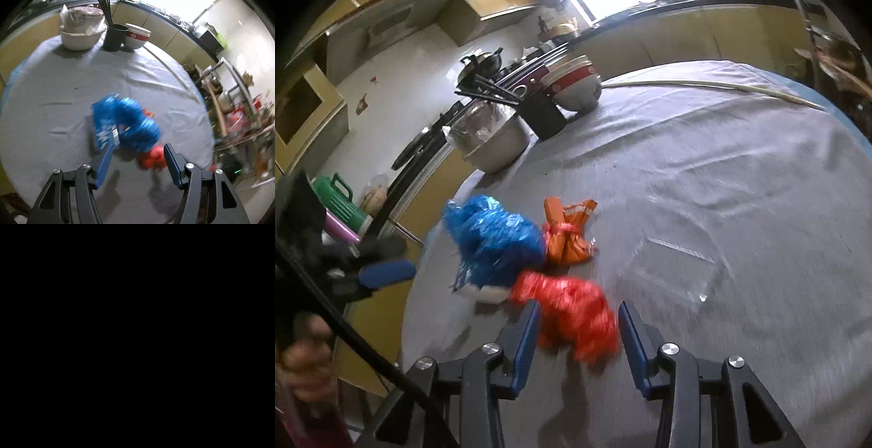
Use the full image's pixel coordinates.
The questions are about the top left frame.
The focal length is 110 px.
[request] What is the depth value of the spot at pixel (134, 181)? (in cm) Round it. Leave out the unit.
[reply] 21
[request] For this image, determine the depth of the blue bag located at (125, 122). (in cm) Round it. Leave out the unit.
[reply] 18
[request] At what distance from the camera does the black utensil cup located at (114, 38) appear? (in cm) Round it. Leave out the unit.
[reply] 30
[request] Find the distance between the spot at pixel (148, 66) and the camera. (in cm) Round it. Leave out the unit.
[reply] 39
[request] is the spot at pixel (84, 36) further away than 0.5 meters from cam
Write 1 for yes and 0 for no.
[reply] 0
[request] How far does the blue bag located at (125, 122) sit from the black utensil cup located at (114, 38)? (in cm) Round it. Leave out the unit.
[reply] 32
